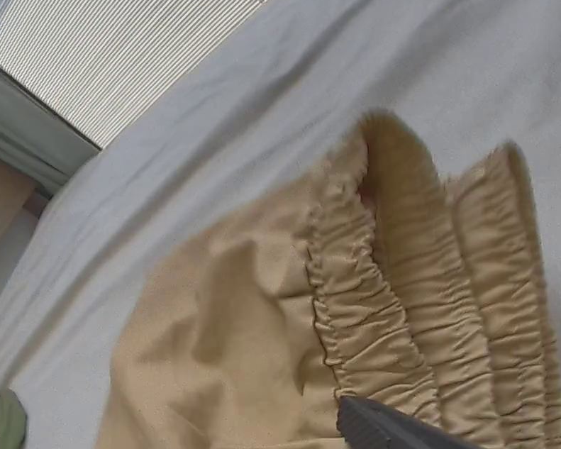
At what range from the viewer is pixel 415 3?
1.068 feet

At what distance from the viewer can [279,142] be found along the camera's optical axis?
332 mm

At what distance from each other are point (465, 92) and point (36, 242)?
103.6 centimetres

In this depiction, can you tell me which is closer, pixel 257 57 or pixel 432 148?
pixel 432 148

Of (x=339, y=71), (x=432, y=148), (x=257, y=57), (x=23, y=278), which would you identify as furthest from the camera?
(x=23, y=278)

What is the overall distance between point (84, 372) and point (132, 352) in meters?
0.169

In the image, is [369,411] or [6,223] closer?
[369,411]

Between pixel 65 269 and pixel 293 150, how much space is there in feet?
1.452

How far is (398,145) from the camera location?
0.126 metres

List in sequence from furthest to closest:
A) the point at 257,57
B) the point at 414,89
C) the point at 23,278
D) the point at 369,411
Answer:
the point at 23,278, the point at 257,57, the point at 414,89, the point at 369,411

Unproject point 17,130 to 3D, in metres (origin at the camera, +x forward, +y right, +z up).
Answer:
(0.947, -0.819, 0.310)

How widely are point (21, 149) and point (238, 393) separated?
1233 mm

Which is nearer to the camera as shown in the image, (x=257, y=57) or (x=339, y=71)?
(x=339, y=71)

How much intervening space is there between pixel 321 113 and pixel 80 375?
0.326 m

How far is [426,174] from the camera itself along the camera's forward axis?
122 mm

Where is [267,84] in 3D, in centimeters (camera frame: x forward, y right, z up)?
(43.2, -1.1, 16.8)

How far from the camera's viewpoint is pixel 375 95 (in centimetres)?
27.8

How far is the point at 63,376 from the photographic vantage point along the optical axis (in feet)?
1.036

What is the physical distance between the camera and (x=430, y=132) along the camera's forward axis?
0.223 m

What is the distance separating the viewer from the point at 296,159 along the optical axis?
0.970 feet

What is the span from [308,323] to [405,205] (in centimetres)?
4.9

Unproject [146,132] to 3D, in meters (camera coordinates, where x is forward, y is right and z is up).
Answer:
(0.760, -0.288, 0.207)

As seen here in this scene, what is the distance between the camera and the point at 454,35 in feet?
0.850
